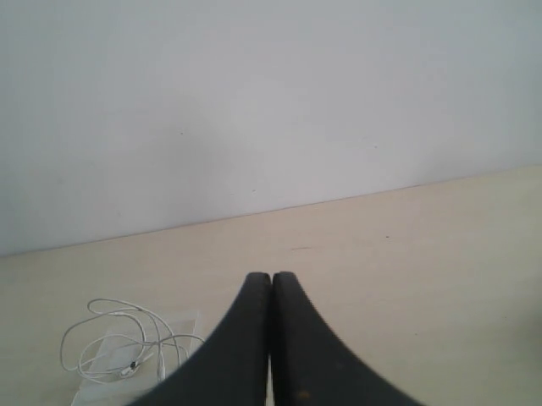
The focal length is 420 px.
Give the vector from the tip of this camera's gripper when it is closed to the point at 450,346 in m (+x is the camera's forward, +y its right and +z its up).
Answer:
(0.258, 0.162, -0.112)

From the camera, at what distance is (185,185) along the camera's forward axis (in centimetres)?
72.2

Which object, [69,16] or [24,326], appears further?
[69,16]

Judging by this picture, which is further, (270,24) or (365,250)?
(270,24)

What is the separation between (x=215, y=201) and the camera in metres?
0.732

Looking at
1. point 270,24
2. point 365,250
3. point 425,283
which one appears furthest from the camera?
point 270,24

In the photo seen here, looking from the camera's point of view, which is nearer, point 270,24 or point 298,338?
point 298,338

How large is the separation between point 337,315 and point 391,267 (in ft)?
0.337

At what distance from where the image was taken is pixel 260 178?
2.319 feet

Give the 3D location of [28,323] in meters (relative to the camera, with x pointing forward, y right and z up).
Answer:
(0.565, -0.323, -0.184)

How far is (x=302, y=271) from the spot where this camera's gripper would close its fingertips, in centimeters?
42.3

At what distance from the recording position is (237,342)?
80mm

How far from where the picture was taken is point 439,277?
469mm

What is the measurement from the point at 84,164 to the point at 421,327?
58.3 centimetres

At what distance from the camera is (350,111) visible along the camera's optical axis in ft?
2.126

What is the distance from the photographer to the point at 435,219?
1.915 feet

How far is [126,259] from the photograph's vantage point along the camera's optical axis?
67.9cm

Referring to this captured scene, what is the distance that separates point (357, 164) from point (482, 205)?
19.1 cm

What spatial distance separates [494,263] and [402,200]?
19.9 cm

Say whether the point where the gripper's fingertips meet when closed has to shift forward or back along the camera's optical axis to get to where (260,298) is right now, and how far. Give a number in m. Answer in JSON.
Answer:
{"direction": "back", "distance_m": 0.022}

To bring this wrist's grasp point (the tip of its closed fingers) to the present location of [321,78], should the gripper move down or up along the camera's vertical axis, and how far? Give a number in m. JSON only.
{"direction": "up", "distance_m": 0.195}

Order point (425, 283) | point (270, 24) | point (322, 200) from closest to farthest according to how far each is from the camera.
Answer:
point (425, 283), point (270, 24), point (322, 200)

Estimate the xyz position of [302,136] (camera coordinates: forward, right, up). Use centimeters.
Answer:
(67.1, 5.3, 8.0)

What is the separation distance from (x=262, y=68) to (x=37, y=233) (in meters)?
0.519

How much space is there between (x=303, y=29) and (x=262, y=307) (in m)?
0.570

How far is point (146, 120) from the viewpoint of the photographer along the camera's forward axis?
0.675 m

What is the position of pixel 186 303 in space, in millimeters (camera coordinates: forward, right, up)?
(525, -104, -147)
